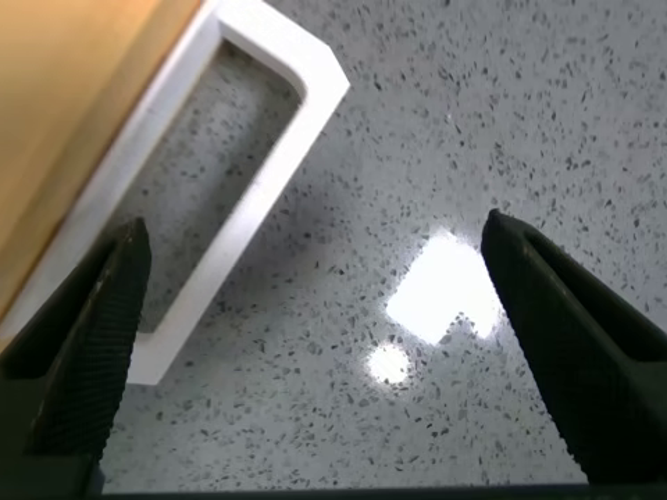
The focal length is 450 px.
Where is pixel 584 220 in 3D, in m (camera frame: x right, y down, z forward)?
(0.117, -0.014, 0.225)

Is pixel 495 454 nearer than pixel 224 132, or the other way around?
pixel 224 132

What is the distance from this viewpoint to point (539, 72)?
0.714 ft

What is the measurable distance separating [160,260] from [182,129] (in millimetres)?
60

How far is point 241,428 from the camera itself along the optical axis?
206mm

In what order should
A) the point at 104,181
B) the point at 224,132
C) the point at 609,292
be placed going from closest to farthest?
the point at 609,292
the point at 104,181
the point at 224,132

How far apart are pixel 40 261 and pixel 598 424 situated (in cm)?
15.8

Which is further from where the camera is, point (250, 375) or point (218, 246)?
point (250, 375)

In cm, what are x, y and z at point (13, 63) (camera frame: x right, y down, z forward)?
(-9.3, -5.5, 12.0)

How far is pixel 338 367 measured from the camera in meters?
0.212

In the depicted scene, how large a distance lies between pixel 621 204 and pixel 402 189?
4.16 inches

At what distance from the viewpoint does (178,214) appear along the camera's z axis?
0.196m

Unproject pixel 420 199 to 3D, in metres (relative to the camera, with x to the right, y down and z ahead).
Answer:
(0.039, -0.023, 0.213)

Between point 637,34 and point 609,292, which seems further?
point 637,34

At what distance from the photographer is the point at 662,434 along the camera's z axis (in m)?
0.073

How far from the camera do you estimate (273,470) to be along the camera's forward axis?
0.687 feet

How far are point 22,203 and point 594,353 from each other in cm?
14.2

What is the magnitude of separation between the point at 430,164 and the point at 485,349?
0.299 ft

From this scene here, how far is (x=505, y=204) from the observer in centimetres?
21.9

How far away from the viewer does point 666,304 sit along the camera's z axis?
0.234 metres

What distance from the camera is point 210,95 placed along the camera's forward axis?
19.6 cm

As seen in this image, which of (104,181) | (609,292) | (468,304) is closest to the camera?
(609,292)

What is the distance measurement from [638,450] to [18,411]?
9.6 centimetres
